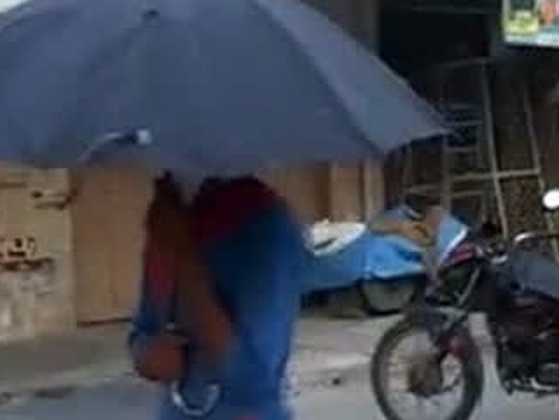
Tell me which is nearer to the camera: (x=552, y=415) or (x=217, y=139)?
(x=217, y=139)

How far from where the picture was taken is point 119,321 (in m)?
13.0

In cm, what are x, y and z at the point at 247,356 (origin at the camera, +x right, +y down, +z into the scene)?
(-7, 30, 344)

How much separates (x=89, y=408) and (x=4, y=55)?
6.59 m

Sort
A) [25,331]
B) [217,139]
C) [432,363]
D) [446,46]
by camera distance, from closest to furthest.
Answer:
[217,139] → [432,363] → [25,331] → [446,46]

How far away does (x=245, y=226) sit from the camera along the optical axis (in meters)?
3.44

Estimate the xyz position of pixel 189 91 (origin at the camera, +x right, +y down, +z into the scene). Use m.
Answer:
(-0.16, -0.21, 3.11)

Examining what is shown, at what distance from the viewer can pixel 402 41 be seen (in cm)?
1545

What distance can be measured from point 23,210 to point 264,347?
8.85 meters

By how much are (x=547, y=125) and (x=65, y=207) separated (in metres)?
5.45

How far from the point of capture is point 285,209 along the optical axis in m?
3.50

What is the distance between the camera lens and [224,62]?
318cm

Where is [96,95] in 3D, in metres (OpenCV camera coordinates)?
(-0.33, -0.21, 3.11)

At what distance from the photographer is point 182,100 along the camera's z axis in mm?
3091

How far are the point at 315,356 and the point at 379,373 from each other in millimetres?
2547

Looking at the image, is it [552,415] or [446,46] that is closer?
[552,415]

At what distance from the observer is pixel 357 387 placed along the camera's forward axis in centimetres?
1045

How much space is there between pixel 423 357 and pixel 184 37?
225 inches

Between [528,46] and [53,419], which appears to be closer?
[53,419]

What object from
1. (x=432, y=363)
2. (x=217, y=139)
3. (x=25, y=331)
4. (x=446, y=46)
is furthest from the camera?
(x=446, y=46)

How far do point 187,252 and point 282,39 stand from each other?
48 centimetres

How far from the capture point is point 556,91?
6009mm

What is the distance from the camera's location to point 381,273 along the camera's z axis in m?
13.1
